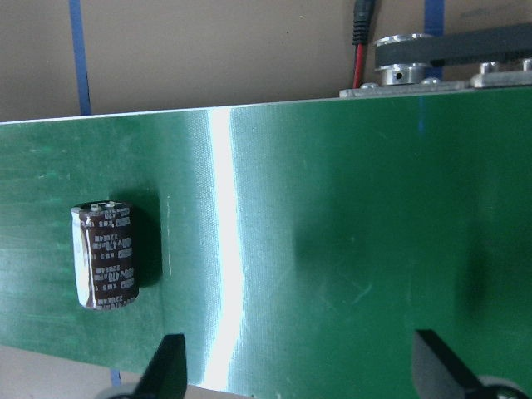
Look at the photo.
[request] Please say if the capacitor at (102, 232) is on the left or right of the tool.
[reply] left
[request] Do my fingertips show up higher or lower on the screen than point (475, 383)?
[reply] higher
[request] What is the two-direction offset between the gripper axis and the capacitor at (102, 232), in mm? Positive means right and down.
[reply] (-96, -39)
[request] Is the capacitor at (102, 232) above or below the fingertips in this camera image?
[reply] above
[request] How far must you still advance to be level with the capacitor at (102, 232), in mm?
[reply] 38
